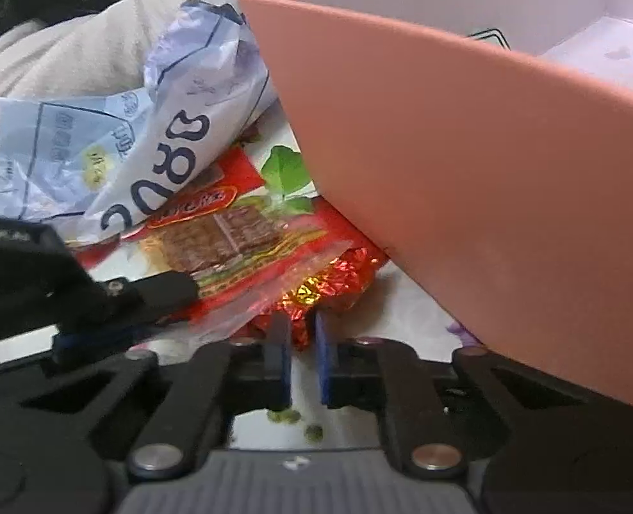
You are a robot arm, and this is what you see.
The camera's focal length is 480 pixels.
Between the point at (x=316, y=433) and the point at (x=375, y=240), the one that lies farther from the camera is the point at (x=375, y=240).
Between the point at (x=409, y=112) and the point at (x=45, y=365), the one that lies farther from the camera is the point at (x=45, y=365).
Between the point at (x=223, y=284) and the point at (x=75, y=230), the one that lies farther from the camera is the point at (x=75, y=230).
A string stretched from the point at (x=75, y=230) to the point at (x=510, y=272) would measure 25.8 cm.
